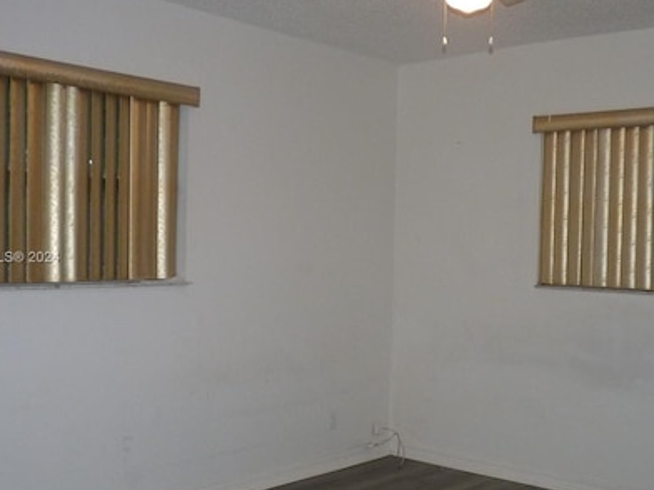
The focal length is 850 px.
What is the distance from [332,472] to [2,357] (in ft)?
7.55

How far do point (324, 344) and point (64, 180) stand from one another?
2.01 metres

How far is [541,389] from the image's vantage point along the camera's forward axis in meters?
5.07

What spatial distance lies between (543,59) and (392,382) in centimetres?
236

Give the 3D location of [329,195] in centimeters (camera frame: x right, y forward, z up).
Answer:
(2, 539, 31)

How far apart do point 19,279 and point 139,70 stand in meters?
1.20

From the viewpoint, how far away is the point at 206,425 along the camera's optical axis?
184 inches

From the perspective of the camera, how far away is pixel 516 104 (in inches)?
206

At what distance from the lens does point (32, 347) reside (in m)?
3.94

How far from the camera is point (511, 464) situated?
17.1 feet

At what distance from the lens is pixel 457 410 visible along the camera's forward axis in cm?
547

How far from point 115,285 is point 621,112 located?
2887mm

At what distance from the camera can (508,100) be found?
5263 millimetres

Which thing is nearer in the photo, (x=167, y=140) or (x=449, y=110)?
(x=167, y=140)

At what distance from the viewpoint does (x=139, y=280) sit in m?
4.38

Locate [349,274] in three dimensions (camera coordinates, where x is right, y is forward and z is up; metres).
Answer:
(0.15, 5.54, -0.19)

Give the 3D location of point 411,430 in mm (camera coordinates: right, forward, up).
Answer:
(572, 5718, -1260)

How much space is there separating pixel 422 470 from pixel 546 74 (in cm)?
260

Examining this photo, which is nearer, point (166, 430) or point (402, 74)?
point (166, 430)

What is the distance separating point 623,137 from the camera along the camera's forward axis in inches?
187
